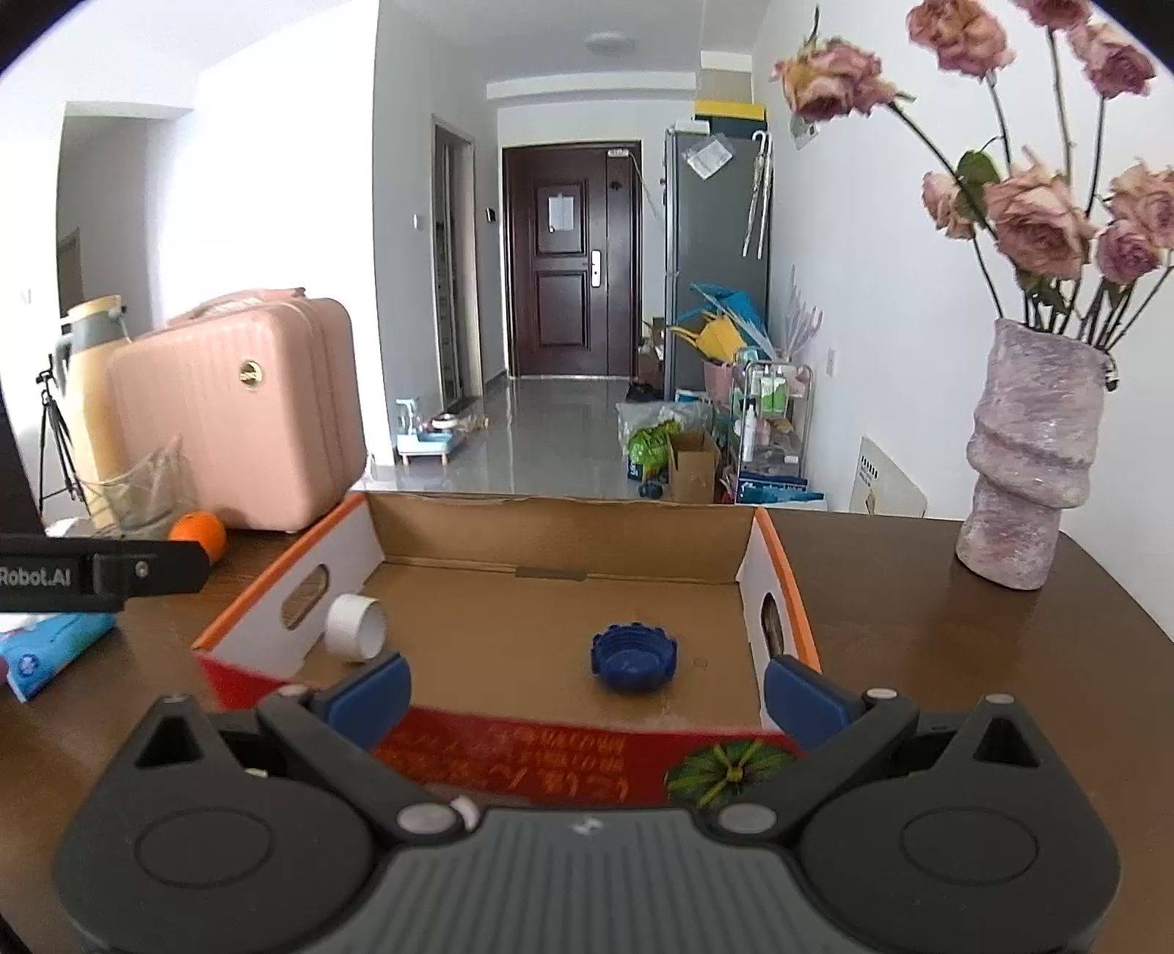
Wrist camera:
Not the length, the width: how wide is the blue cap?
54mm.

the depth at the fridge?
2592mm.

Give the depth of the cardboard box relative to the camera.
432mm.

